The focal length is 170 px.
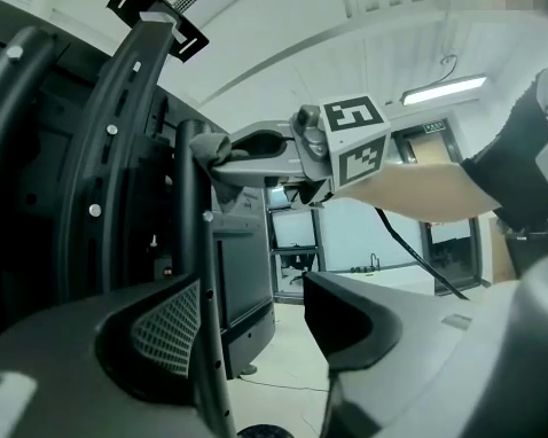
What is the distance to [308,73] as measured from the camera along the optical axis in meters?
1.508

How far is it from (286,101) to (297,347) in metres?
3.037

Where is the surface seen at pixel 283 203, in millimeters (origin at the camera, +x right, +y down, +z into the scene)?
(193, -300, 3391)

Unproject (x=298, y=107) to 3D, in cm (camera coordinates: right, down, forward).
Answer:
(38.0, -154.3, 211.5)

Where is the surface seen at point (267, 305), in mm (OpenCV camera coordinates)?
(-17, 292, 568)

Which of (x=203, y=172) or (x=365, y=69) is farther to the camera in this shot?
(x=365, y=69)

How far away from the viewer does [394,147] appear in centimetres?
260.4

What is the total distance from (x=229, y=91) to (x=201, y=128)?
171.2 cm

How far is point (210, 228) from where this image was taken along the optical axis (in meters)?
0.202

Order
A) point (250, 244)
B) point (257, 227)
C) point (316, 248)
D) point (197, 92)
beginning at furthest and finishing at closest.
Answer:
point (316, 248) → point (197, 92) → point (250, 244) → point (257, 227)

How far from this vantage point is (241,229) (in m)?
0.345

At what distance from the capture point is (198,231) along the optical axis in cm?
18.9

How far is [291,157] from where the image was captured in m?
0.181

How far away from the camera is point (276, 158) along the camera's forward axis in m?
0.180

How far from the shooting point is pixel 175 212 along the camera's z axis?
186 mm

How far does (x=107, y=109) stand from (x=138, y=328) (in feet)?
0.724

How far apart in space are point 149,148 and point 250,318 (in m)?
0.486

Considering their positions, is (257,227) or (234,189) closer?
(234,189)

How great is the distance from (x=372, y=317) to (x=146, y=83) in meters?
0.316

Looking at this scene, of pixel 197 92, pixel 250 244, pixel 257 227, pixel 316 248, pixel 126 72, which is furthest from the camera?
pixel 316 248

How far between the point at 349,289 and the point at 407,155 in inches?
136.00

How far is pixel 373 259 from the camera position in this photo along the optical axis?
276.0 cm

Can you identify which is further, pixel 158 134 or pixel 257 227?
pixel 257 227
